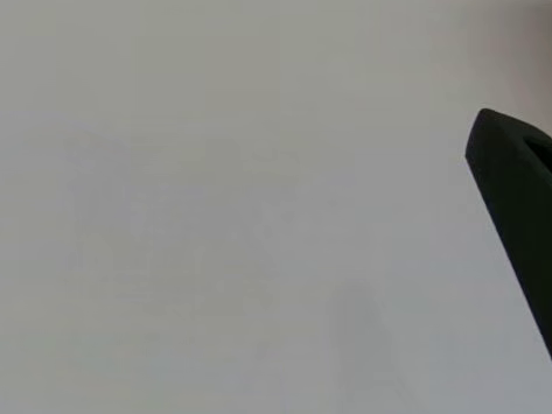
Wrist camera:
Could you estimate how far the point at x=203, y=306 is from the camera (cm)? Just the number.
33.0
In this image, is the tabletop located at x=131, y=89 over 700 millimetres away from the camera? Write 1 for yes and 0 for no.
0
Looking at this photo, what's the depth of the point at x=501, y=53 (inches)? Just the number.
19.4
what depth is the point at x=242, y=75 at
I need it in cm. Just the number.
43.9
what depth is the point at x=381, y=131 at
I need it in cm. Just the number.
42.6
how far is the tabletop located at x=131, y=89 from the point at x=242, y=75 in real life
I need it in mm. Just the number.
66
